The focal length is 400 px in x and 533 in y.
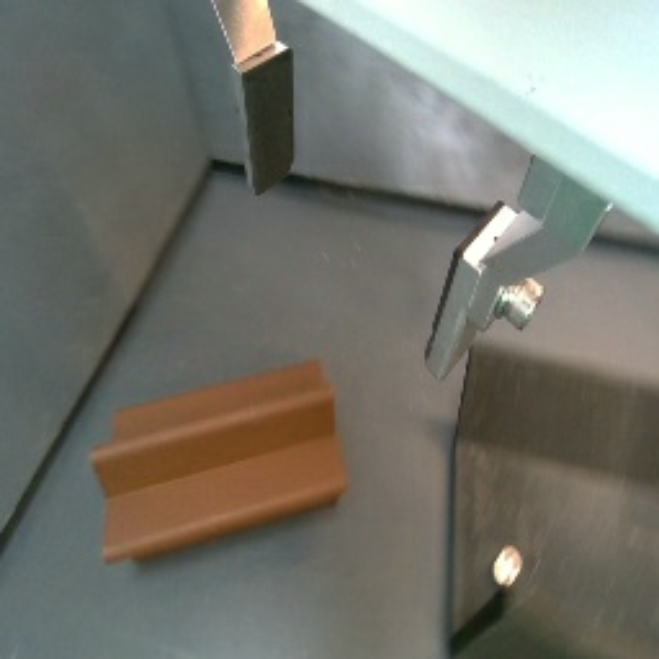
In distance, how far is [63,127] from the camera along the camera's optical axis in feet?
0.80

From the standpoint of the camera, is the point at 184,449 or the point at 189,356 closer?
the point at 184,449

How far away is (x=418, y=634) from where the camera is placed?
17.4 centimetres

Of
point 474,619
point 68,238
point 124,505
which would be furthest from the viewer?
point 68,238

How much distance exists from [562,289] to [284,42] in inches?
9.72

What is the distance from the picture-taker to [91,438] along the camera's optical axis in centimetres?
21.9

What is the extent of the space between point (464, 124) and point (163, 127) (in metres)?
0.22

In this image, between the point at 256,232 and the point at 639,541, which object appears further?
the point at 256,232

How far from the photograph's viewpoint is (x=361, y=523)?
0.20 meters

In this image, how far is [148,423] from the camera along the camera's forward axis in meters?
0.18

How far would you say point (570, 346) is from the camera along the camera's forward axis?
249mm

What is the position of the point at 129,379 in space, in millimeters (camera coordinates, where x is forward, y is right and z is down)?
(238, -114, 21)

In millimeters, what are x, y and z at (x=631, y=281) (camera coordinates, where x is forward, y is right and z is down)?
(275, 214, -26)

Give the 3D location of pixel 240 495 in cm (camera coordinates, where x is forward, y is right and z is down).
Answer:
(16.8, -3.4, 5.1)

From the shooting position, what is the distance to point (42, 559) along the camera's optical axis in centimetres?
18.9

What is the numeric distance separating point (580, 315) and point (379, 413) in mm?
146

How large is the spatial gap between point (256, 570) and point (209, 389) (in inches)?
2.64

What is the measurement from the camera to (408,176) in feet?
1.00

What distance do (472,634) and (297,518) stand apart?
87 millimetres

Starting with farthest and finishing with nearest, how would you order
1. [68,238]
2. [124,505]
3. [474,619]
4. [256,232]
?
[256,232]
[68,238]
[124,505]
[474,619]

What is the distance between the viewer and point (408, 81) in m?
0.30

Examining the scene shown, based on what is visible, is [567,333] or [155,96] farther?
[155,96]

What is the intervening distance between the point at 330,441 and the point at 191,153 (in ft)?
0.74
